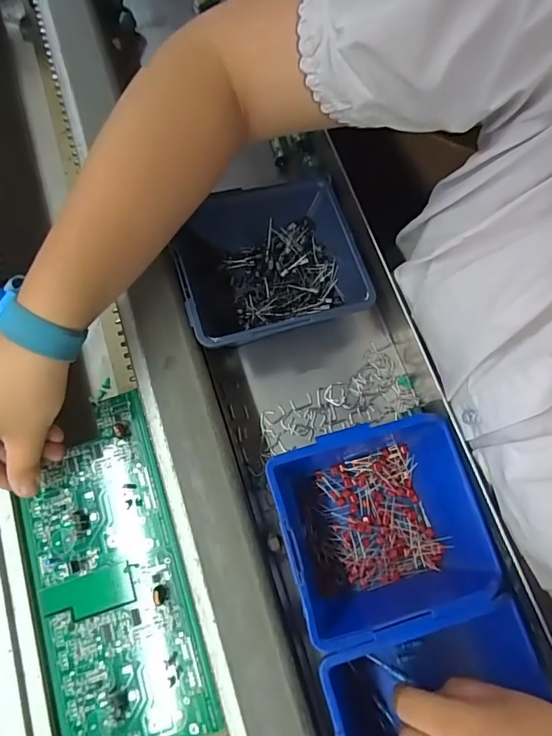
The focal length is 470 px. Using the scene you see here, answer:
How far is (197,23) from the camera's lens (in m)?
0.286

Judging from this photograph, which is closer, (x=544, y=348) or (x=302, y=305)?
(x=544, y=348)

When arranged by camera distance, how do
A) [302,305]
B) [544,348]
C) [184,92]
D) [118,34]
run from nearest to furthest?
[544,348]
[184,92]
[302,305]
[118,34]

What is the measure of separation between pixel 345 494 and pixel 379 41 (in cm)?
28.3

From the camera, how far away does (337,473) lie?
1.174 feet

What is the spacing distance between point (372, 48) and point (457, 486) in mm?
273

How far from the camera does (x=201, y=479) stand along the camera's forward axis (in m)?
0.303

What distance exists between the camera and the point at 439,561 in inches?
13.16

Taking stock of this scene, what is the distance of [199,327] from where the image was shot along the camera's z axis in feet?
1.080

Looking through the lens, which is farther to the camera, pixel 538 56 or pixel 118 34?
pixel 118 34

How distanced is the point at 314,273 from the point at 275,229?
0.052 m

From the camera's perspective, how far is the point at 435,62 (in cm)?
22.2

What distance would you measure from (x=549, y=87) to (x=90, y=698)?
1.333 ft

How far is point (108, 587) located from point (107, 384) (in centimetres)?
20.0

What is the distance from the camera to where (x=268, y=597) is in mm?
289

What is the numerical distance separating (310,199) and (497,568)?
308 mm

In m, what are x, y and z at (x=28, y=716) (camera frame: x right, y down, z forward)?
(-0.149, 0.210, 0.281)

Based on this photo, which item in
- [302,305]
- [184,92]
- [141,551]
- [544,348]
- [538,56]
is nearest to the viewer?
[538,56]

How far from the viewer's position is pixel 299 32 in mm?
252

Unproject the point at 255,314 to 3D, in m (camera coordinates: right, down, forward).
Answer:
(-0.017, -0.044, 0.388)

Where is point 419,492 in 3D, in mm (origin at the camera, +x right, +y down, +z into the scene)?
(108, 93, 351)

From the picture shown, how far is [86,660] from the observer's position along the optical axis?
11.52 inches

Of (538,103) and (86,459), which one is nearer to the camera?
(538,103)
